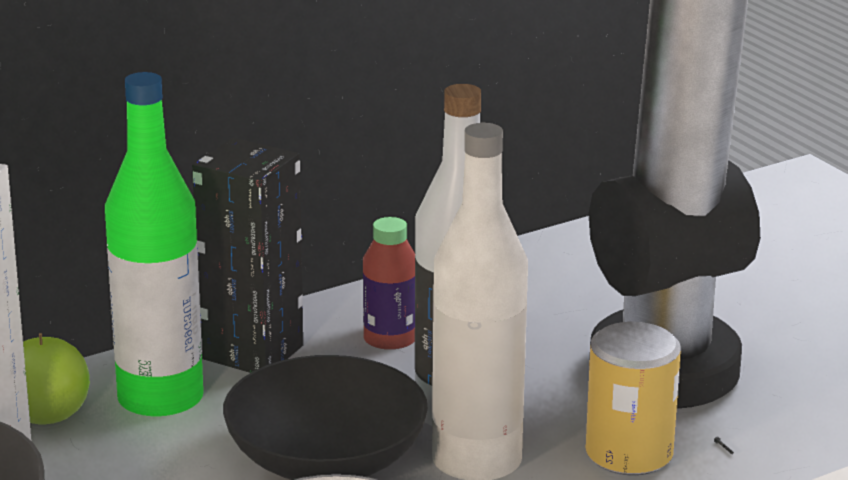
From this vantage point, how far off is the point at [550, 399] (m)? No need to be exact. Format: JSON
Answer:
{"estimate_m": 1.9}
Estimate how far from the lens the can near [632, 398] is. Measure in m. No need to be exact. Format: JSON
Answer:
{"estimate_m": 1.8}
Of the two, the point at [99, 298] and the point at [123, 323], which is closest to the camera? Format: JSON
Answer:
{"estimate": "point at [123, 323]"}
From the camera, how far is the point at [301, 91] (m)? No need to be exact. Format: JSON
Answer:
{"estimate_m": 2.3}
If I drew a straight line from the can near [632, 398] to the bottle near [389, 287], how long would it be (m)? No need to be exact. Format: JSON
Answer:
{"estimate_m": 0.3}
